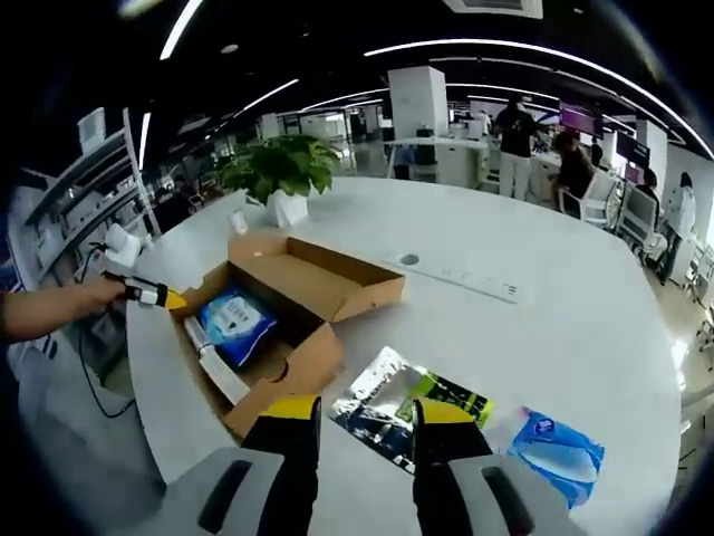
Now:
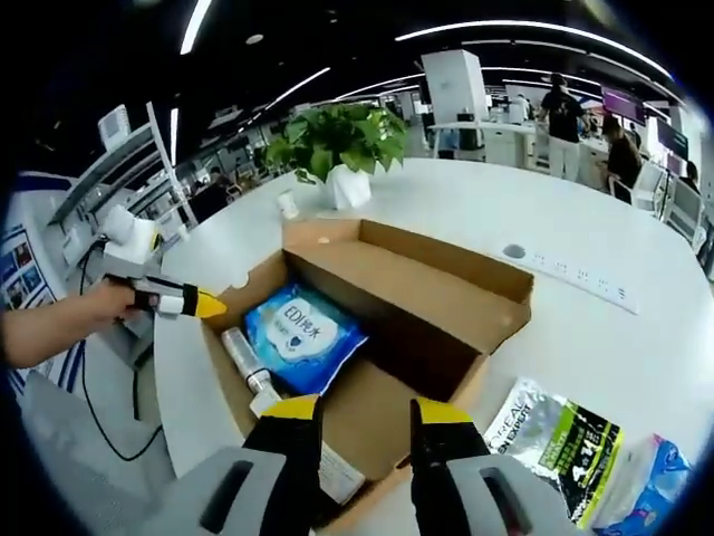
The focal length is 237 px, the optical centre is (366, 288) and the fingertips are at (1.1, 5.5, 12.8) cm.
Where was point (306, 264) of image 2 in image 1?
[242, 272]
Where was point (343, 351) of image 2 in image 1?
[260, 329]
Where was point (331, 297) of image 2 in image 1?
[259, 296]
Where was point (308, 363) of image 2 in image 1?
[239, 339]
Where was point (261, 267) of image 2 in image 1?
[212, 273]
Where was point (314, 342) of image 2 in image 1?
[243, 325]
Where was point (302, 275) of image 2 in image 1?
[240, 280]
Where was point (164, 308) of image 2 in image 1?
[144, 299]
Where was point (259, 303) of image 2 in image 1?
[210, 300]
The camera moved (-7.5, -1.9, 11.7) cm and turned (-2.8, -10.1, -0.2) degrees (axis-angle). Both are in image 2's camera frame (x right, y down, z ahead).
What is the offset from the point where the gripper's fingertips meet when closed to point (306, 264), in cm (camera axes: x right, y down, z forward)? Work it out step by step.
Same point in image 1: (242, 272)
Lens distortion: too large to triangulate
Depth by eye ≈ 28.7 cm
Right of the camera ≈ -7.5 cm
Down from the camera ≈ -3.0 cm
From the fingertips = (right, down, depth) - fingertips = (-7.5, -3.0, 28.7) - (1.1, 5.5, 12.8) = (-8.6, -8.5, 15.9) cm
Between the fingers? no
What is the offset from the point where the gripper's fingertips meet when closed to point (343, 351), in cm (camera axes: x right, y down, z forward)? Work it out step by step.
Same point in image 1: (260, 329)
Lens distortion: too large to triangulate
Depth by eye ≈ 23.5 cm
Right of the camera ≈ -2.3 cm
Down from the camera ≈ 6.5 cm
From the fingertips = (right, down, depth) - fingertips = (-2.3, 6.5, 23.5) - (1.1, 5.5, 12.8) = (-3.4, 1.0, 10.7) cm
Between the fingers? no
